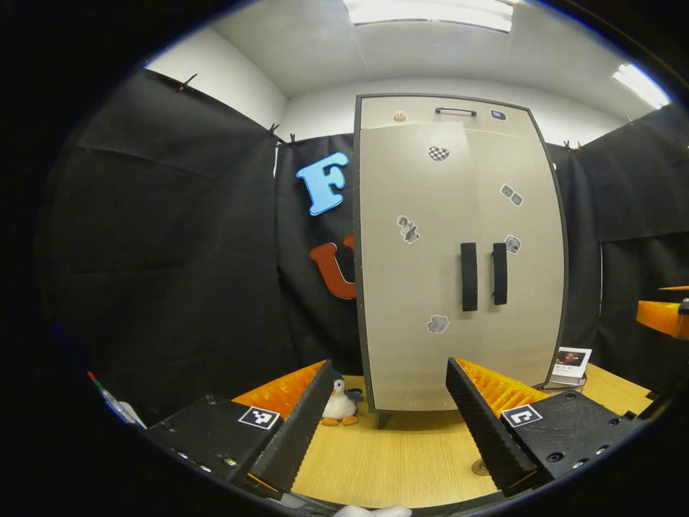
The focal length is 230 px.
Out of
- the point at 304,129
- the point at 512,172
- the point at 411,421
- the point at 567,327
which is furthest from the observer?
the point at 304,129

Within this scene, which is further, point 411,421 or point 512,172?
point 411,421

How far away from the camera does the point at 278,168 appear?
1.131 meters

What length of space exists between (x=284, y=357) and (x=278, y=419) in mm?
1082

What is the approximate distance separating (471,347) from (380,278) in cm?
27.4

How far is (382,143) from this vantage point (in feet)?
1.527

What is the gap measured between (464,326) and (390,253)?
240 mm

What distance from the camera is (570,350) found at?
0.475 meters

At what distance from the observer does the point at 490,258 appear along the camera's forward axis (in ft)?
1.355

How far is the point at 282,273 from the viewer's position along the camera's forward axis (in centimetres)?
113.2

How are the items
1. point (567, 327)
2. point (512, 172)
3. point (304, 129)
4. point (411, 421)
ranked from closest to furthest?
point (512, 172), point (411, 421), point (567, 327), point (304, 129)

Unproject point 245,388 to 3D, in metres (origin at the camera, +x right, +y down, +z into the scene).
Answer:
(-0.462, 0.606, 0.781)

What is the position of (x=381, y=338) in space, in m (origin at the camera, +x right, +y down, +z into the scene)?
(0.073, 0.195, 0.469)

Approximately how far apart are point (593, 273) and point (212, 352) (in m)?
1.885

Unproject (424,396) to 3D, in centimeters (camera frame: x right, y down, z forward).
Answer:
(17.3, 38.0, 44.6)

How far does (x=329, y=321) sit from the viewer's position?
1.122m

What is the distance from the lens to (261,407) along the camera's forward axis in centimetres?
8.6

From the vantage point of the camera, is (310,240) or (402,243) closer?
(402,243)

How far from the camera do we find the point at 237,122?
0.788m

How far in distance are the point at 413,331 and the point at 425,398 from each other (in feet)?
0.728

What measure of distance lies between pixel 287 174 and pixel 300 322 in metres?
0.855

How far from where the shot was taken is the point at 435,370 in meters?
0.438

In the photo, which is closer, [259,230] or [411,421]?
[411,421]
